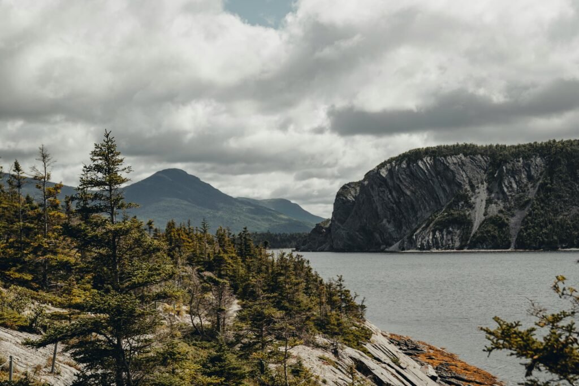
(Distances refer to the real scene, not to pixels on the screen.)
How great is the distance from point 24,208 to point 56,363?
38.2 m

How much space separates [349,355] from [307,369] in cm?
1445

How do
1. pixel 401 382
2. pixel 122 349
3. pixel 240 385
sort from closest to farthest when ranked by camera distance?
1. pixel 122 349
2. pixel 240 385
3. pixel 401 382

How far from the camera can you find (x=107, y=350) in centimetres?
2169

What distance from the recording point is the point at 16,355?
25.8m

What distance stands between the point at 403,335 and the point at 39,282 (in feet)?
177

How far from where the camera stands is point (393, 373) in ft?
152

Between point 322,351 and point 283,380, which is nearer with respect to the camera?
point 283,380

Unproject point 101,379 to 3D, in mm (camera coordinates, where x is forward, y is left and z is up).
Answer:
(21125, 9363, -9292)

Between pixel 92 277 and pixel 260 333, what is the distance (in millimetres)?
19226

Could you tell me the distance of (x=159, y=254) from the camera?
2484cm

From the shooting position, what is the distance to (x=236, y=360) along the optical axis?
33.0m

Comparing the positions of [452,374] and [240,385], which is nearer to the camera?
[240,385]

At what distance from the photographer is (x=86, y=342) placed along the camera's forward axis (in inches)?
855

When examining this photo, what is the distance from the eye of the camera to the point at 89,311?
20578 mm

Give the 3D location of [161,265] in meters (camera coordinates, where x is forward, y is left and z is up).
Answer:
(22.94, 6.93, -3.94)

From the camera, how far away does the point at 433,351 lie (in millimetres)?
60500

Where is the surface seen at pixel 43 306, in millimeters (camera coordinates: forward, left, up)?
(36438, 21103, -9714)

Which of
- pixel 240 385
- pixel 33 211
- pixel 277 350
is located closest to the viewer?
pixel 240 385

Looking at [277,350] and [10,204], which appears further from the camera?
[10,204]

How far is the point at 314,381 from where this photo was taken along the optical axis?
117 ft

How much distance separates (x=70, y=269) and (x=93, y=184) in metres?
5.66

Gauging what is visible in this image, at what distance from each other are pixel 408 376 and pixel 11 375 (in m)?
39.4
